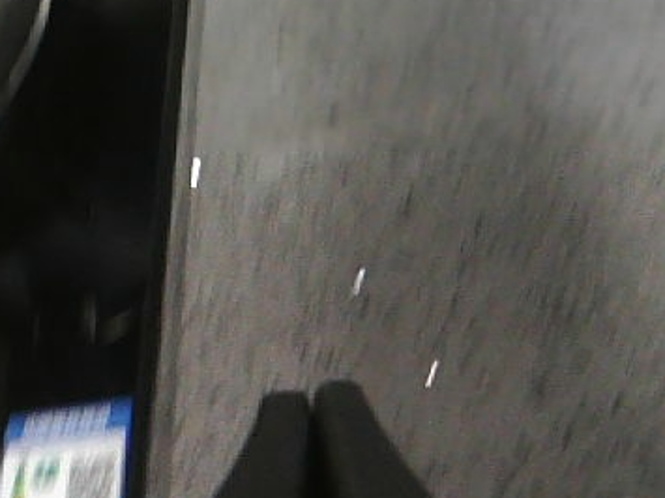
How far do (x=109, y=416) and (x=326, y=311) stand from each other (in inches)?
2.71

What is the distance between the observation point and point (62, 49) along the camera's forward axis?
0.335 metres

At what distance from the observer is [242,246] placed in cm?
26.3

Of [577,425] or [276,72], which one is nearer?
[577,425]

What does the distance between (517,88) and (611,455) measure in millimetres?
97

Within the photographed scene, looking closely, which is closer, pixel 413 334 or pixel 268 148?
pixel 413 334

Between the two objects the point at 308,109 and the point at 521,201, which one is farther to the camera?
the point at 308,109

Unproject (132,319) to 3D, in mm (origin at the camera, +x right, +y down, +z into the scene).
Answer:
(-58, 20, 267)

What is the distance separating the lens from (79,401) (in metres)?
0.263

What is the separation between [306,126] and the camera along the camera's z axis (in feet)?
0.887

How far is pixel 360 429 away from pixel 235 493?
18 millimetres

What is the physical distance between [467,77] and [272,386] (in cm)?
9.9

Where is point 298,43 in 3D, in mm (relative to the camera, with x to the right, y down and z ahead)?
(-11, -65, 286)

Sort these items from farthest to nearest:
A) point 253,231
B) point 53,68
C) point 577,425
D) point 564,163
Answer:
point 53,68 > point 253,231 > point 564,163 > point 577,425

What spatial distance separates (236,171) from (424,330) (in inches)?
3.31

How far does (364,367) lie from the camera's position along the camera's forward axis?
0.230m

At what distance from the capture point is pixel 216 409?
24.5 cm

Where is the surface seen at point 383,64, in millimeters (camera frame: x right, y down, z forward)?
(15, -54, 266)

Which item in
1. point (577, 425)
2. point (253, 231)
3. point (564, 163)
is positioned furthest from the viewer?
point (253, 231)

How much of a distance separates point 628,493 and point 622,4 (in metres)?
0.122

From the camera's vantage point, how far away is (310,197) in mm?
259

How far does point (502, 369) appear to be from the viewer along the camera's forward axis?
21.3 centimetres

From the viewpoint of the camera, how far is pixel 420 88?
25.6 centimetres
